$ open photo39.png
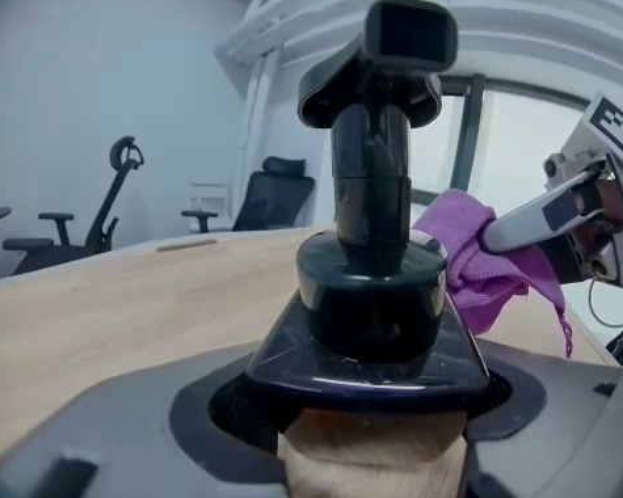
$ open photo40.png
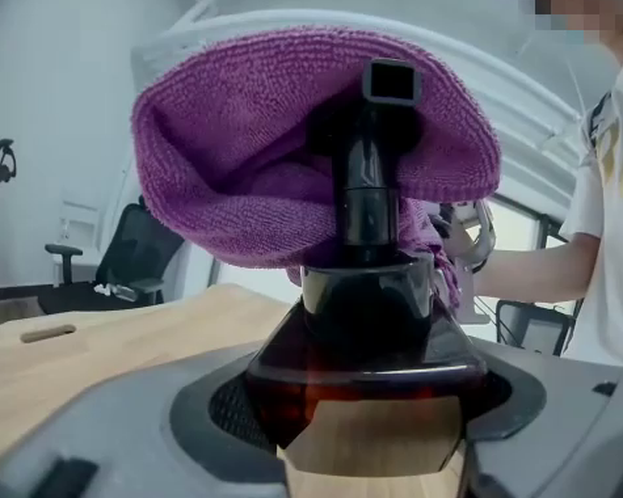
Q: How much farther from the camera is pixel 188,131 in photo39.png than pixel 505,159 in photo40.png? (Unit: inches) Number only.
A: 22.2
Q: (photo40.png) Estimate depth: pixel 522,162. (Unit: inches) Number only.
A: 33.3
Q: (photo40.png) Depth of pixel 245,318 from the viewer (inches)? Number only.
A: 23.1
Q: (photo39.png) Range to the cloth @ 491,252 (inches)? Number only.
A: 4.4
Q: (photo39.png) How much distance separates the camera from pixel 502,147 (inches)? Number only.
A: 30.1
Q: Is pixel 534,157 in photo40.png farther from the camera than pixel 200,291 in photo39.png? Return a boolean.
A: True
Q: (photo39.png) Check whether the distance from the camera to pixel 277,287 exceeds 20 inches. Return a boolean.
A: False
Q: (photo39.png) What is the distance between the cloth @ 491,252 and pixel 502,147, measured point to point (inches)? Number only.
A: 53.3
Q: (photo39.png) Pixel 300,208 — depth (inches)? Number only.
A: 52.3
